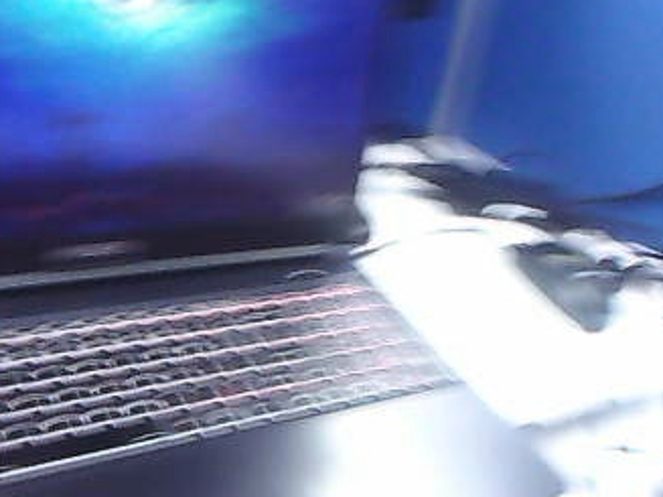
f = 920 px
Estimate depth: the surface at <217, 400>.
About 0.481 m.
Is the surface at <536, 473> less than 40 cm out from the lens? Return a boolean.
False
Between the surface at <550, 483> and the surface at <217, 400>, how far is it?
It comes to 0.177 m.
